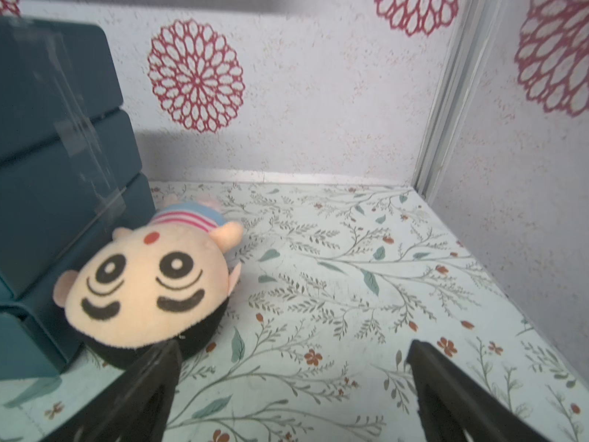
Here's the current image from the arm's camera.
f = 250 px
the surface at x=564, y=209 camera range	0.282 meters
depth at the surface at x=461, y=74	0.417 meters
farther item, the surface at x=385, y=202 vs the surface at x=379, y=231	The surface at x=385, y=202
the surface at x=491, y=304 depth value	0.277 meters
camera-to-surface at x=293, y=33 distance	0.431 meters
